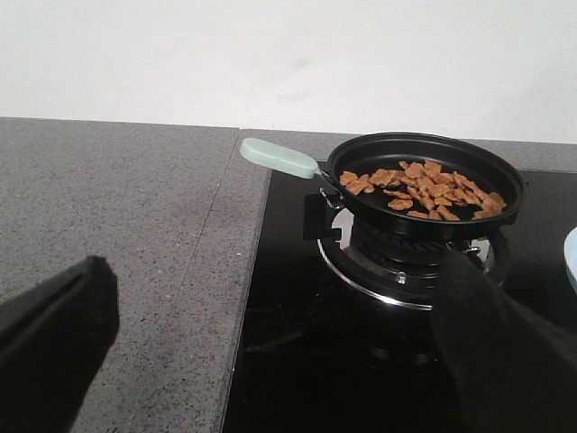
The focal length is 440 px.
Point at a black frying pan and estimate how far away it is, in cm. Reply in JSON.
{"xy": [365, 153], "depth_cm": 45.0}
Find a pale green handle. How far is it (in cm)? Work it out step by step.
Position in the image: (285, 160)
Endpoints: (240, 146), (318, 170)
Size in pixels = sqrt((318 - 240)^2 + (170 - 146)^2) = 82 px
Real size ≈ 6.6 cm
Distance from the camera = focal length * real size / size in pixels = 440 * 6.6 / 82 = 35.4 cm
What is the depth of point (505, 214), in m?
0.328
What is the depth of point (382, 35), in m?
0.593
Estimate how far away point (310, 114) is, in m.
0.661
